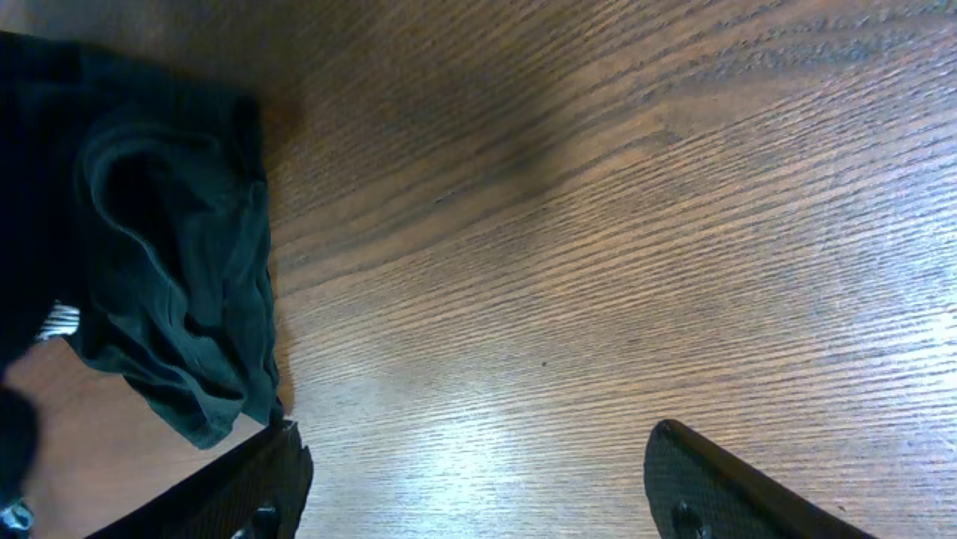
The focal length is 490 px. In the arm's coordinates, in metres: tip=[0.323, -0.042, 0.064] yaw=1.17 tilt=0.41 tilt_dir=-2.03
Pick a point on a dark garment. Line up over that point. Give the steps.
Dark garment: pixel (135, 141)
Going straight down, the gripper lands at: (565, 294)
Offset right in the image ≈ -0.151 m
Offset up in the image ≈ 0.043 m
Image right, in the arm's axes = (cos(yaw), sin(yaw)) = (cos(1.17), sin(1.17)) = (0.390, 0.921)
Image up, in the arm's axes = (-sin(yaw), cos(yaw)) = (-0.921, 0.390)
Move = offset right × image right + offset up × image up = -0.151 × (0.390, 0.921) + 0.043 × (-0.921, 0.390) = (-0.098, -0.122) m
New position = tip + move = (0.323, -0.042) + (-0.098, -0.122) = (0.225, -0.164) m
Length of the move = √((-0.098)² + (-0.122)²) = 0.156 m
Already lined up (within 0.02 m)? 0.156 ≥ 0.02, so no
